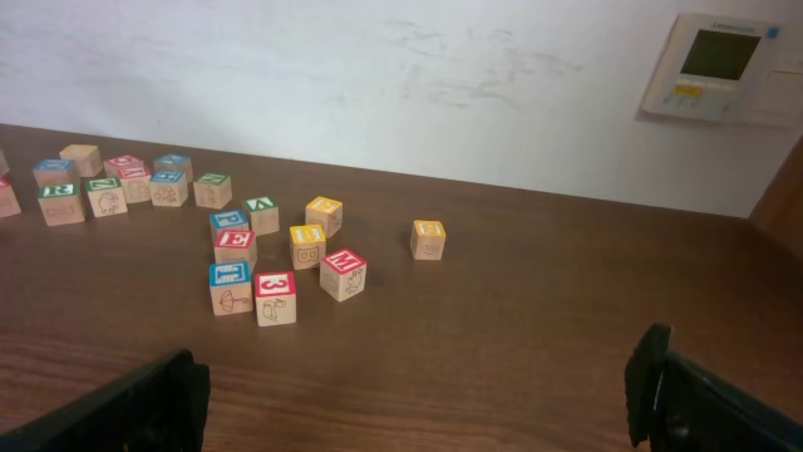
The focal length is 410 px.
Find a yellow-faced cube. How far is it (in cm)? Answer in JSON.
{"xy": [428, 240], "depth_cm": 42.2}
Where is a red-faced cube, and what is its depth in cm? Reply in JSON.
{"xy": [235, 245], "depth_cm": 36.4}
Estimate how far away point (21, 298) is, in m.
0.319
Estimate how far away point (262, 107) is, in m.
0.580
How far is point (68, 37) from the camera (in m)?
0.539
